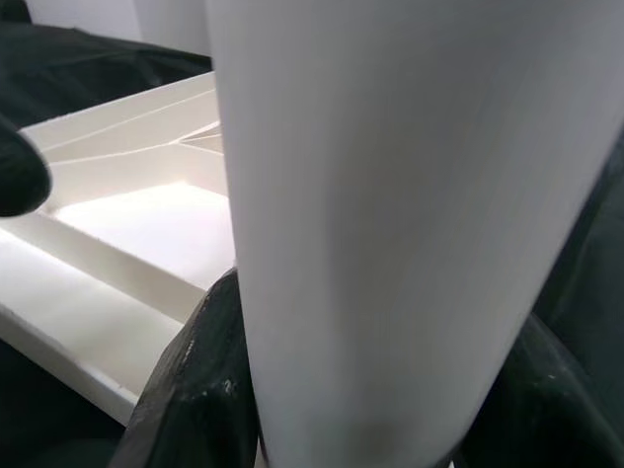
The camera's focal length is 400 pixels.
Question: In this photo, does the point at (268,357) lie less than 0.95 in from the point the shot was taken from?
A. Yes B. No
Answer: B.

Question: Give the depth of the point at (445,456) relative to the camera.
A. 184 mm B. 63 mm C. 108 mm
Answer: B.

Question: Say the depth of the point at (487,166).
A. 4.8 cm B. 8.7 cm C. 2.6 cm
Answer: A.

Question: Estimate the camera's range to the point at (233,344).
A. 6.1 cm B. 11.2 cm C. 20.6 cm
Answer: A.

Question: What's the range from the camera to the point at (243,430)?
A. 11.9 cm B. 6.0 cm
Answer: B.

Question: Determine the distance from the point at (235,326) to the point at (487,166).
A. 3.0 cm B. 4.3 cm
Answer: B.

